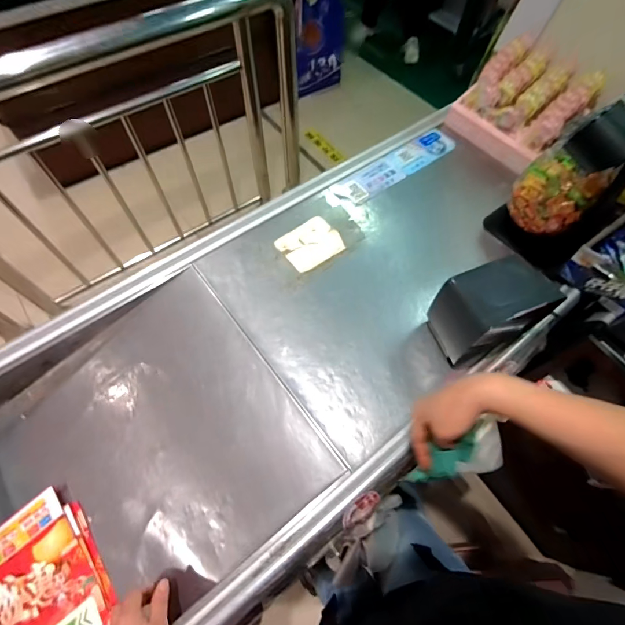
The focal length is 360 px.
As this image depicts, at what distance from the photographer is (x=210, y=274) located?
676mm

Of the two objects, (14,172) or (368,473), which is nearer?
(368,473)

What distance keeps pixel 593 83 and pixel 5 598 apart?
1343 millimetres

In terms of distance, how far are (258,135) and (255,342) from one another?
113.4 cm

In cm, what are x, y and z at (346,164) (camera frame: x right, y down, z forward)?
(7.8, -33.5, 81.6)

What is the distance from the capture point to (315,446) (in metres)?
0.54

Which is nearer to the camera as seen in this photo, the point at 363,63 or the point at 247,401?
the point at 247,401

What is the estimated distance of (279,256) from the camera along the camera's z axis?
0.70m

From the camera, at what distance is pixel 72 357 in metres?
0.65

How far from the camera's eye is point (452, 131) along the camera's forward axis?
2.876 ft

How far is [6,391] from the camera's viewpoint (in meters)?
0.64

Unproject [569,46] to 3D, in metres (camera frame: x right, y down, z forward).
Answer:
(0.541, -0.560, 0.759)

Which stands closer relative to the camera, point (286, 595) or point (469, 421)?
point (469, 421)

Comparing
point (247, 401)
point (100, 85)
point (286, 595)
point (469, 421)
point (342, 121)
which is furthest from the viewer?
point (342, 121)

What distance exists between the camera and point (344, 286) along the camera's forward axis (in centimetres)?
66.7

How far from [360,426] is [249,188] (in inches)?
55.58

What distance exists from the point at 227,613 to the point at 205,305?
0.44 m

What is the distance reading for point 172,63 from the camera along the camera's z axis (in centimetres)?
135.2

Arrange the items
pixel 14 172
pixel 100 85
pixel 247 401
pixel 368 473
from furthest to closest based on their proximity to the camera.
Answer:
pixel 14 172, pixel 100 85, pixel 247 401, pixel 368 473

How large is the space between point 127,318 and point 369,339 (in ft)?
1.46

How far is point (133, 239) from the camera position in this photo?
1.51 m

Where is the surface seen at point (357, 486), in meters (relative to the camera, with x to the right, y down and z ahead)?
(0.063, 0.242, 0.502)

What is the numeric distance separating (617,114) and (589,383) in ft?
1.78
